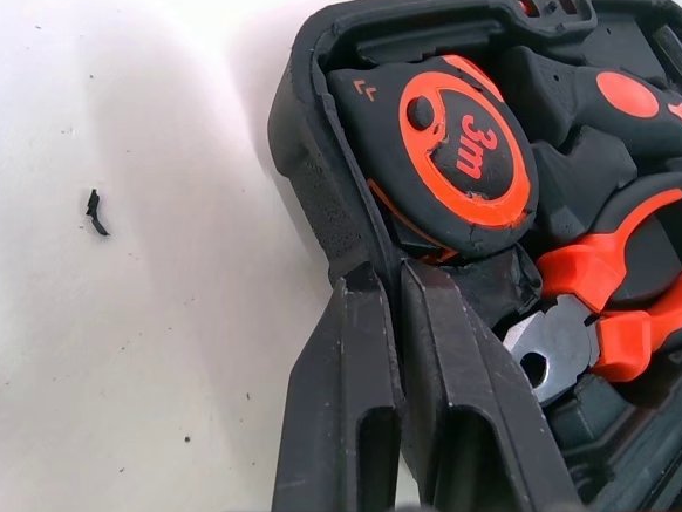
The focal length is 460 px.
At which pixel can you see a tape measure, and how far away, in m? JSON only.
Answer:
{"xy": [470, 163], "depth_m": 0.113}

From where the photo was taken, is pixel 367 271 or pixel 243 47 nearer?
pixel 367 271

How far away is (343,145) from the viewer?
0.099 m

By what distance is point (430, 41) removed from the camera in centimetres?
12.9

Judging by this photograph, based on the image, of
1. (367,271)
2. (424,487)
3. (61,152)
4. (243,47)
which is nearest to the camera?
(424,487)

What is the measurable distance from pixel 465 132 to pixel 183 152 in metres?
0.075

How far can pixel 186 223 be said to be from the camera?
0.121m

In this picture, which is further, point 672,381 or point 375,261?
point 672,381

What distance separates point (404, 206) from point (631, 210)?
8.6cm

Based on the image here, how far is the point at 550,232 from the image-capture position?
132mm

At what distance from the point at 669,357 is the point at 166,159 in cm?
16.2

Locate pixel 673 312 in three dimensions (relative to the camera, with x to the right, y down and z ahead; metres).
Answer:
(0.105, 0.018, 0.143)

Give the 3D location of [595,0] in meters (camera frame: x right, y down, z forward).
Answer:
(0.097, -0.098, 0.173)

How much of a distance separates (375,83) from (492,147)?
3.5cm

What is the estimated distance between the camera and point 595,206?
0.453 feet

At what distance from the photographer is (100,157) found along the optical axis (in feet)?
0.386

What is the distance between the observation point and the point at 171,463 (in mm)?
103

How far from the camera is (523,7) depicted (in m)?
0.155
